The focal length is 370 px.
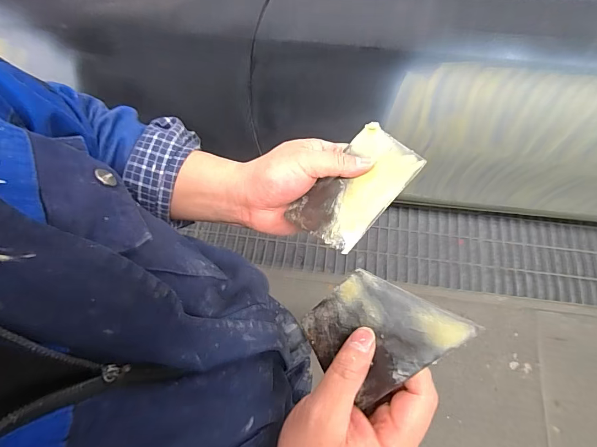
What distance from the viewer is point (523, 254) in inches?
56.72

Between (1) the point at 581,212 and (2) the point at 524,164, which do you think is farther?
(1) the point at 581,212

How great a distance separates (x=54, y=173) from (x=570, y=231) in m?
1.763

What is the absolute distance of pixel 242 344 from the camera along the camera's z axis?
26.0 cm

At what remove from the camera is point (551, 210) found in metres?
1.092

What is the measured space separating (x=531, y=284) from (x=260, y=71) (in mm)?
1266

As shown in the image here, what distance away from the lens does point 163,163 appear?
1.131 feet

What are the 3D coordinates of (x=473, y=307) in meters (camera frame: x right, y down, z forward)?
(0.637, 0.306, 1.348)

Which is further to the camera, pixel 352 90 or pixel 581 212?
pixel 581 212

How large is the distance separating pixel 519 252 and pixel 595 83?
3.010 ft

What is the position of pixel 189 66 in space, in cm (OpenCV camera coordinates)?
(-22.7, -32.7, 77.2)

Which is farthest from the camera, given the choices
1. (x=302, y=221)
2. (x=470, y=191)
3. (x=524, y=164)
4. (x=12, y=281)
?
(x=470, y=191)

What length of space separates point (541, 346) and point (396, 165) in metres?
1.338

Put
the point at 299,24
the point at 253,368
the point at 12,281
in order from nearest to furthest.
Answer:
1. the point at 12,281
2. the point at 253,368
3. the point at 299,24

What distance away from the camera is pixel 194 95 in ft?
2.677

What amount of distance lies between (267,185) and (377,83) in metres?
0.530

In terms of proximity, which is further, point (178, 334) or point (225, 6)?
point (225, 6)

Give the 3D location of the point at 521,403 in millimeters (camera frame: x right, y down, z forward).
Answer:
(739, 595, 1224)

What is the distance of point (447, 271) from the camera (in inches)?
54.54

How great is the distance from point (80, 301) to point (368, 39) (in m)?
0.676

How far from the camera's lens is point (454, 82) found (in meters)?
0.720

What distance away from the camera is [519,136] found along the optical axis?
2.613 ft

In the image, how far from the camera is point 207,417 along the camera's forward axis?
0.204 meters
